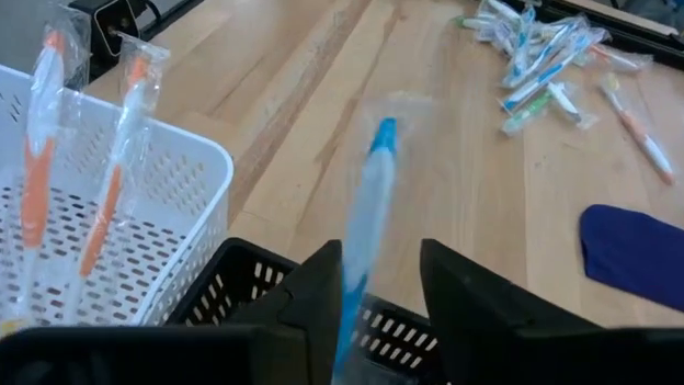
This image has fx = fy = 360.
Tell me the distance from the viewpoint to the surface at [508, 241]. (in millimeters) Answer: Around 304 mm.
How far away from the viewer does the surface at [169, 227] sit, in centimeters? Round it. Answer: I'd estimate 25 cm.
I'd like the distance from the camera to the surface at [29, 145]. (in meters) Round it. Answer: Estimated at 0.19 m.
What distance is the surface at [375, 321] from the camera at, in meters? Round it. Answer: I'd say 0.21 m.
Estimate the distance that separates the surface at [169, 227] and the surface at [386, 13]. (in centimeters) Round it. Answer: Just about 42 cm.
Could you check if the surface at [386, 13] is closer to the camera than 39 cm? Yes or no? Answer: no
